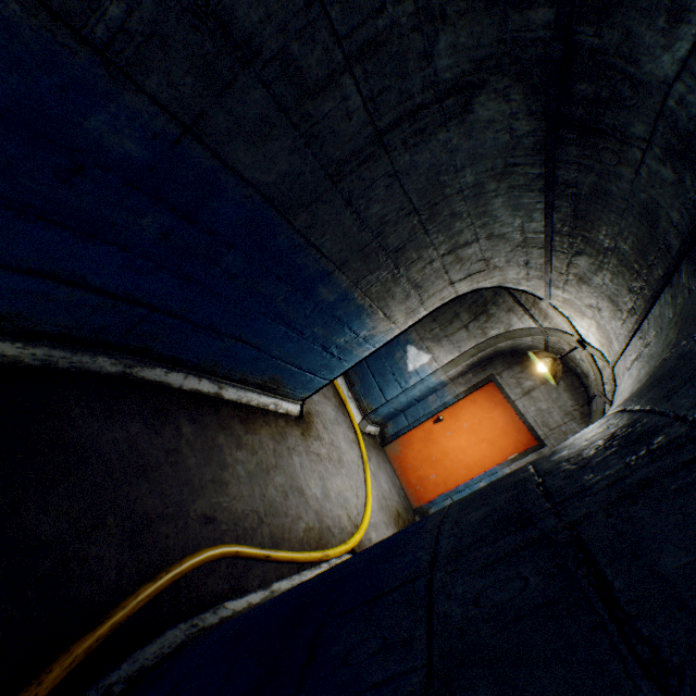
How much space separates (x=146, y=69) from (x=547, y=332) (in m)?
4.54

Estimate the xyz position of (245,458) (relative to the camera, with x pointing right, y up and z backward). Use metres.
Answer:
(-0.88, -0.94, -2.98)

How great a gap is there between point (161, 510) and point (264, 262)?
5.39 ft

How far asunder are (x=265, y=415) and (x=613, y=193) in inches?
128

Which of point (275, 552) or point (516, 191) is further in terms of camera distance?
point (275, 552)

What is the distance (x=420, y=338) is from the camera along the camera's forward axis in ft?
18.3

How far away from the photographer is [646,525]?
23.7 inches

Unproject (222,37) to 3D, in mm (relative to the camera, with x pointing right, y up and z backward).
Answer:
(-433, 1071, -1200)

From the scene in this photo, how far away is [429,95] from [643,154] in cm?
100

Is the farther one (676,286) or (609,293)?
(609,293)

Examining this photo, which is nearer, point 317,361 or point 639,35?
point 639,35

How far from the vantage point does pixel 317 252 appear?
7.74 feet

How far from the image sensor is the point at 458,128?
6.22 feet

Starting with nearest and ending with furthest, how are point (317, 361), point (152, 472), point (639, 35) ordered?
1. point (639, 35)
2. point (152, 472)
3. point (317, 361)

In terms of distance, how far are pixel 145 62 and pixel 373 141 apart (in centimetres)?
109

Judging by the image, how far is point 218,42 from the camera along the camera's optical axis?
3.96ft

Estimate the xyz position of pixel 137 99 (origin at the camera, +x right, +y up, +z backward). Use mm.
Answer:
(-739, 872, -1222)

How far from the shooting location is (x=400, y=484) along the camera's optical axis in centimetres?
569

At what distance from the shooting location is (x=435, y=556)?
2.99ft

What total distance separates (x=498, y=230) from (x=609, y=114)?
117cm

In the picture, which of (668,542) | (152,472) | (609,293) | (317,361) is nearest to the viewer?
(668,542)

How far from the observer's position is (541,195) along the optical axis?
222 cm

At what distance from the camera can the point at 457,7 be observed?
1352 mm
